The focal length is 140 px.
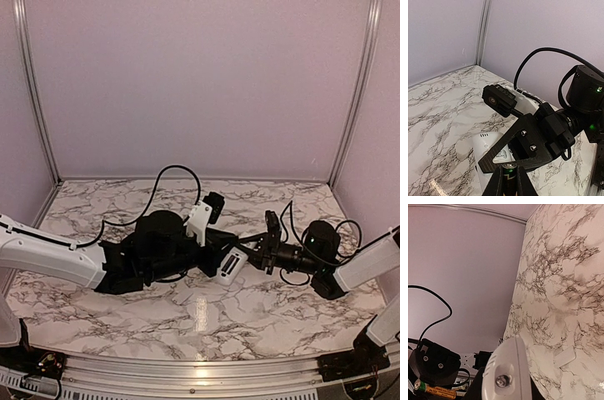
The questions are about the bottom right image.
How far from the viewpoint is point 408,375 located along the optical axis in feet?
0.424

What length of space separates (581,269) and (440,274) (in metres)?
0.700

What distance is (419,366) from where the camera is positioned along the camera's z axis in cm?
11.3

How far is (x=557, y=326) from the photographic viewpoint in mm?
301

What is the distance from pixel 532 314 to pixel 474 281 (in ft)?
1.422

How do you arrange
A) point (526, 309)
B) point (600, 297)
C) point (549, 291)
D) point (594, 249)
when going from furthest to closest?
point (526, 309) > point (549, 291) > point (594, 249) > point (600, 297)

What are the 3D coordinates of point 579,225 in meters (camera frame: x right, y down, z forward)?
(0.169, -0.171, 0.258)

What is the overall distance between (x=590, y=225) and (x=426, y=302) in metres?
0.812

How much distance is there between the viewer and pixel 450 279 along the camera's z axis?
0.731 meters

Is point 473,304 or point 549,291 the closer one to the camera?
point 549,291

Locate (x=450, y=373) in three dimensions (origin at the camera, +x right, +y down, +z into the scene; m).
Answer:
(-0.068, 0.090, 0.152)

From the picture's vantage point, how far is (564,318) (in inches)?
11.06

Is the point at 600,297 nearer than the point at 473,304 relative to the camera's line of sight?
Yes

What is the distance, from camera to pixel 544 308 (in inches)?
14.95

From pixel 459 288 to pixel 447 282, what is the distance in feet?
0.255

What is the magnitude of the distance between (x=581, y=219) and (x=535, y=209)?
0.448 m

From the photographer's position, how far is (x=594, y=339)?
7.37 inches

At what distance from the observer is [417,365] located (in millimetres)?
112

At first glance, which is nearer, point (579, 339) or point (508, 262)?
point (579, 339)

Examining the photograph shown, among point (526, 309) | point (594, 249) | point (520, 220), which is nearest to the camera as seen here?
point (594, 249)

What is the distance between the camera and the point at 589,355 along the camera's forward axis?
0.190m

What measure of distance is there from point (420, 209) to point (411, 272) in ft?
1.382

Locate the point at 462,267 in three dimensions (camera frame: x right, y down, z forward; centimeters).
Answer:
(-23.7, -19.1, 73.8)
